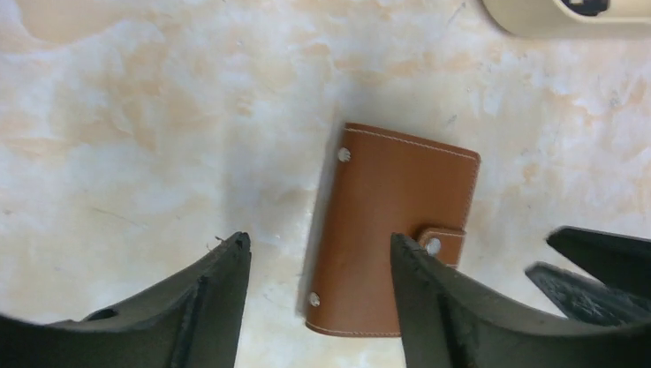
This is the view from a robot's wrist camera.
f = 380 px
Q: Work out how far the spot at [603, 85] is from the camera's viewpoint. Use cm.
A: 26.1 cm.
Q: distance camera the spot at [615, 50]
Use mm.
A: 260 mm.
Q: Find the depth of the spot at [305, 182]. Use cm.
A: 18.9 cm.
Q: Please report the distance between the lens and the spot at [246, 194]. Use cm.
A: 17.9 cm.
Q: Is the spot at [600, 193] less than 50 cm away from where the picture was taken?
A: Yes.
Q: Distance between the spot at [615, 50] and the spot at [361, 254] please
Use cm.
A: 22.9 cm.
